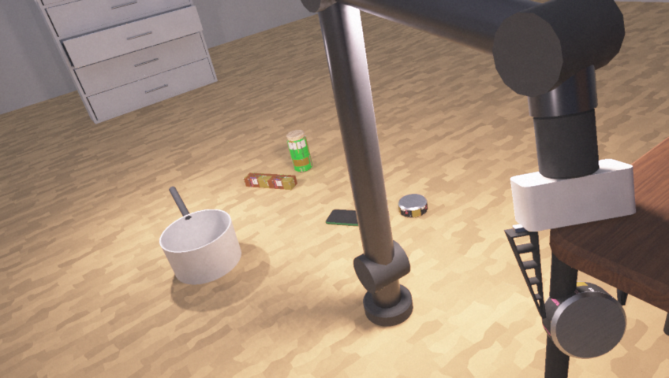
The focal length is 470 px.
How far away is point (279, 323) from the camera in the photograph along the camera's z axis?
3.610ft

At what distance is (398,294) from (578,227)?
577 millimetres

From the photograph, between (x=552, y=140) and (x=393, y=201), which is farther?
(x=393, y=201)

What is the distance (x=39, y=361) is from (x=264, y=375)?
23.32 inches

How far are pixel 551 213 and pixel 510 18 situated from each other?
0.205 m

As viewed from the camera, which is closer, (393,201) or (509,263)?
(509,263)

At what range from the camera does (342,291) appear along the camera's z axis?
1.153m

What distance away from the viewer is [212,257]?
1.254 m

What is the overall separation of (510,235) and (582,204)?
8.0 cm

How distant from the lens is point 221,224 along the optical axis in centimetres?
140.5

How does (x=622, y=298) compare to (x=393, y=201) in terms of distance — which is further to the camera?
(x=393, y=201)

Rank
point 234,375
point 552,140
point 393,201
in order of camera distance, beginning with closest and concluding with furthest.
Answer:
point 552,140 → point 234,375 → point 393,201

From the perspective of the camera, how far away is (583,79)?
18.09 inches

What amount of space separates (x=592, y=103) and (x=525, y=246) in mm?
169

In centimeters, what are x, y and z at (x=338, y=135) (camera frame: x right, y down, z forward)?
(1.8, -22.2, 196.7)

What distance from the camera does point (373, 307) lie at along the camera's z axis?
1.040 meters

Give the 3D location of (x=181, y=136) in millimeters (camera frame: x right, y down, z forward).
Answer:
(-752, -257, 2310)

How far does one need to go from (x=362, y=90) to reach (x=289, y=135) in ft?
3.029

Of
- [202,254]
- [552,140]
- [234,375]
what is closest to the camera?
[552,140]

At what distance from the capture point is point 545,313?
0.545m

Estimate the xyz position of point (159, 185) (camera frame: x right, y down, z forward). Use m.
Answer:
(-0.694, -0.014, 1.872)

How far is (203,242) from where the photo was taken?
1438 mm

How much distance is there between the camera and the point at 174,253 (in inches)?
48.56
